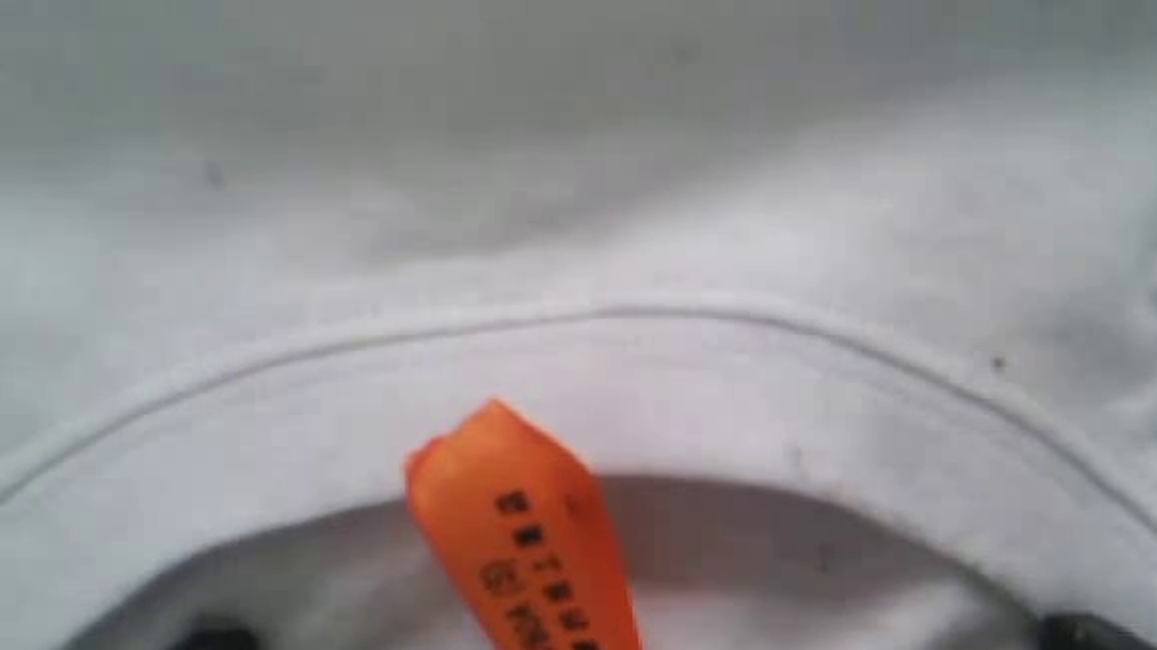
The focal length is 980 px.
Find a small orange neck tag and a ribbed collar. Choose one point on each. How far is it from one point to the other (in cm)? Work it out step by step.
Small orange neck tag: at (543, 589), depth ≈ 10.9 cm
Ribbed collar: at (659, 379), depth ≈ 11.0 cm
Gap across the image ≈ 2.7 cm
Depth gap = 11.0 - 10.9 = 0.1 cm
Straight-line distance = √(gap across the image² + depth gap²) = √(2.7² + 0.1²) = 2.7 cm
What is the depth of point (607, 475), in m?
0.110
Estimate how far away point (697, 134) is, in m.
0.110
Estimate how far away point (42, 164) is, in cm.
10.7
